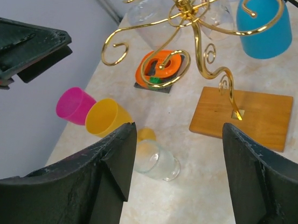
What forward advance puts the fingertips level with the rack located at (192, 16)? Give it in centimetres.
The rack located at (192, 16): 18.0cm.
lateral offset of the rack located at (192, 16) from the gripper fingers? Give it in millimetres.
14mm to the right, more or less.
